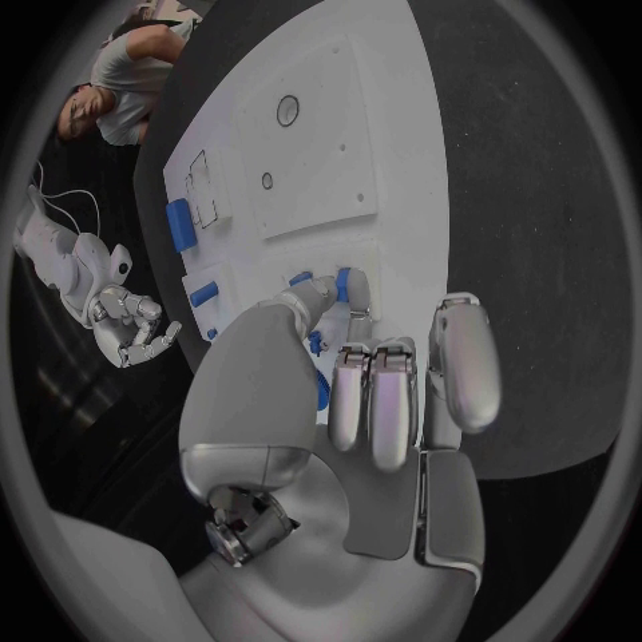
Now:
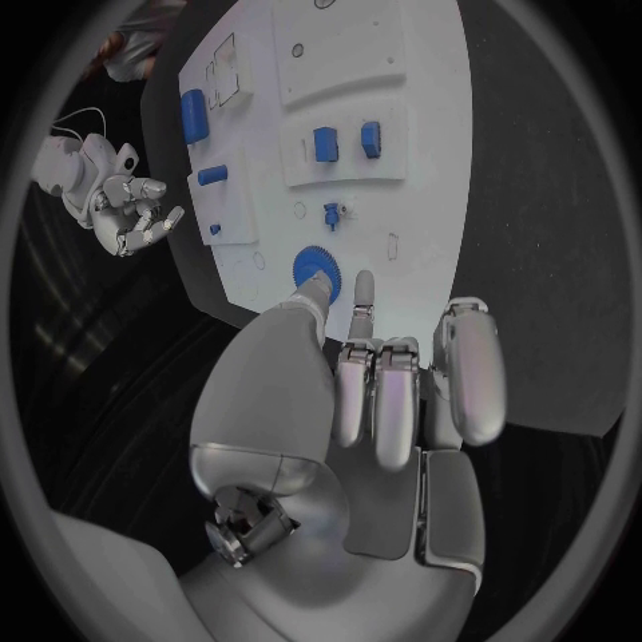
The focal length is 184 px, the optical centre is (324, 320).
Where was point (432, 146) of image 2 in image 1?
[406, 283]
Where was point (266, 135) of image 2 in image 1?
[249, 260]
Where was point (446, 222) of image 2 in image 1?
[420, 349]
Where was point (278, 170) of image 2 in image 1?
[264, 295]
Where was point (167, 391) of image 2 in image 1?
[174, 451]
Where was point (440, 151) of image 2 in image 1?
[414, 288]
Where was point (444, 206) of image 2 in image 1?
[419, 336]
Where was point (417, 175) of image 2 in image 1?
[392, 312]
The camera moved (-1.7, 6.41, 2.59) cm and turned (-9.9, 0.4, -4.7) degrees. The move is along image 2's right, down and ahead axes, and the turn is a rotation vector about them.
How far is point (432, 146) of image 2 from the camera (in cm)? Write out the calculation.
Same point in image 1: (406, 283)
Lens distortion: too large to triangulate
Depth by eye ~ 9.8 cm
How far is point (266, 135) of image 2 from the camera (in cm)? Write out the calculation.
Same point in image 1: (249, 260)
Lens distortion: too large to triangulate
Depth by eye ~ 15.0 cm
